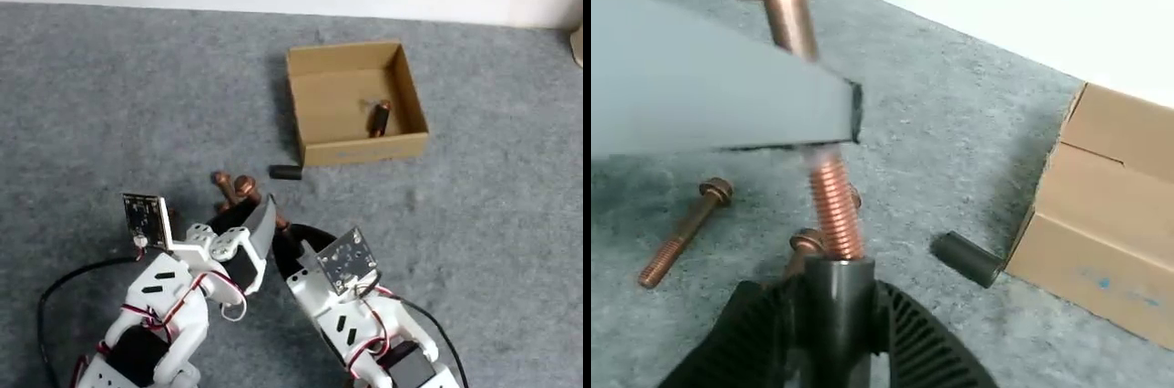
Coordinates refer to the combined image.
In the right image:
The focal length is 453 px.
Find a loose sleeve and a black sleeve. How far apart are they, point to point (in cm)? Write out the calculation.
Loose sleeve: at (969, 257), depth ≈ 24.8 cm
Black sleeve: at (834, 328), depth ≈ 11.8 cm
Difference across the image ≈ 6.5 cm
Depth difference = 24.8 - 11.8 = 13.0 cm
Straight-line distance = sqrt(difference across the image^2 + depth difference^2) = sqrt(6.5^2 + 13.0^2) = 14.5 cm
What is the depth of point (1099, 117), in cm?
32.5
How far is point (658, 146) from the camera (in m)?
0.071
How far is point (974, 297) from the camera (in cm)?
24.5
